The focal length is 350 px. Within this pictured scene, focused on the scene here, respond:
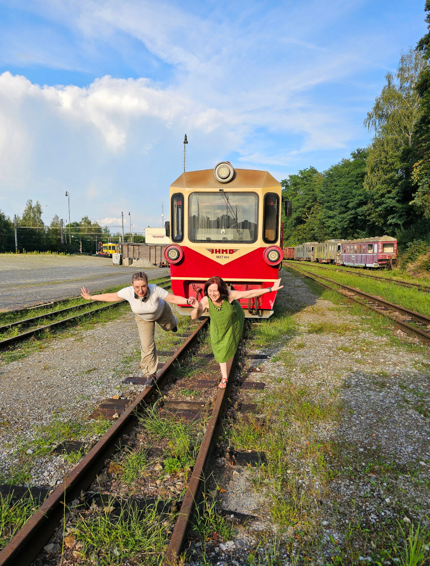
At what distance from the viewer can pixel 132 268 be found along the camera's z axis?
3482 cm

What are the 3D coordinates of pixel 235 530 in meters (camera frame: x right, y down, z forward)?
(0.14, 1.69, 2.37)

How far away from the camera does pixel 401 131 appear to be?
33380mm

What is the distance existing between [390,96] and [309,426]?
37.5m

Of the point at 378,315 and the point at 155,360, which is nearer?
the point at 155,360

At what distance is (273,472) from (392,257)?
27025mm

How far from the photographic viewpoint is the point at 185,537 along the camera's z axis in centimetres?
220

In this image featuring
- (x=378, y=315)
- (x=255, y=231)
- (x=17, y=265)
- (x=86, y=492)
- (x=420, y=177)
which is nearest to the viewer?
(x=86, y=492)

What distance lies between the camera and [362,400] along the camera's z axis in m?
4.41

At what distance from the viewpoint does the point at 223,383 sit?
14.6 feet

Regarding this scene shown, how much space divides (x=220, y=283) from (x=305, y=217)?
74630 millimetres

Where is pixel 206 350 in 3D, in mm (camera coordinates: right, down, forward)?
(-149, 1215, 6313)

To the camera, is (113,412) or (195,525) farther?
(113,412)

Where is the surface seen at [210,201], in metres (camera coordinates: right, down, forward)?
(-0.09, -1.67, 7.29)

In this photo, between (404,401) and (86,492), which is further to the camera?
(404,401)

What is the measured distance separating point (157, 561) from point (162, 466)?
3.14 ft

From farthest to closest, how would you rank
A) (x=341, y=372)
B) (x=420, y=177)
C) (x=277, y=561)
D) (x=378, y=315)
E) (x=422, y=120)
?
(x=422, y=120) → (x=420, y=177) → (x=378, y=315) → (x=341, y=372) → (x=277, y=561)

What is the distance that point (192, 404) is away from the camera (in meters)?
4.15

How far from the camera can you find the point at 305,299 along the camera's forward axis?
500 inches

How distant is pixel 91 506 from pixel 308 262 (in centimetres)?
4692

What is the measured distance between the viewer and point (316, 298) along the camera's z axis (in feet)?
42.6

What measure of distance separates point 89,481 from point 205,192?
569 centimetres

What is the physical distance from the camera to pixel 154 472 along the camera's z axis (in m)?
2.95
